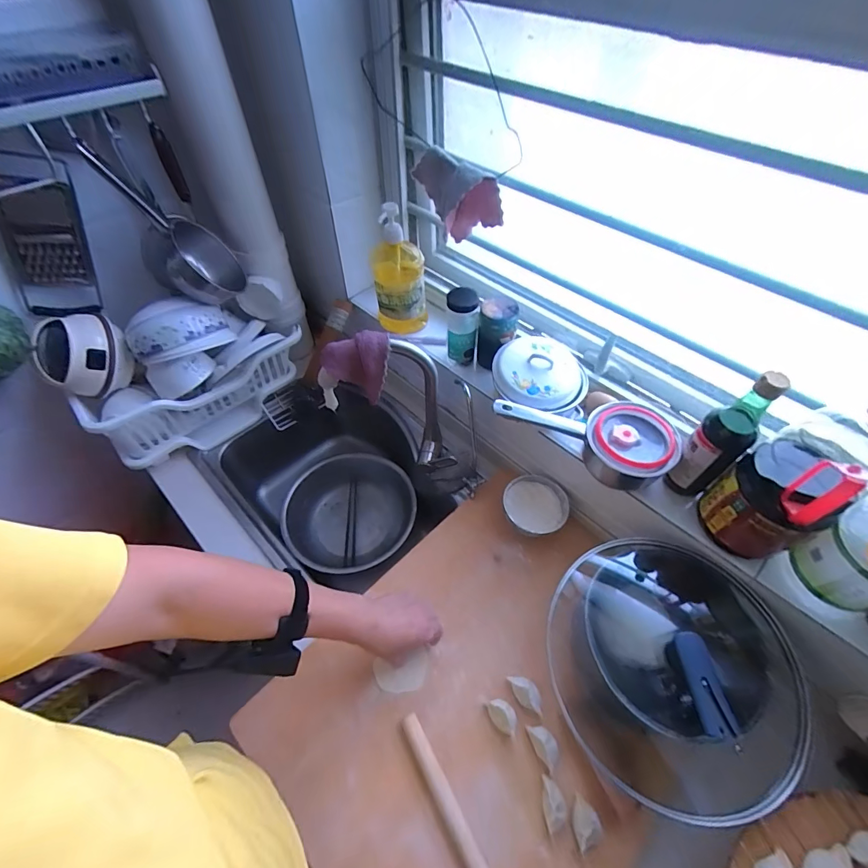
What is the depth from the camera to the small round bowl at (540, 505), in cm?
79.0
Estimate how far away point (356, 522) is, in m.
0.98
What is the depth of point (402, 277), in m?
0.80
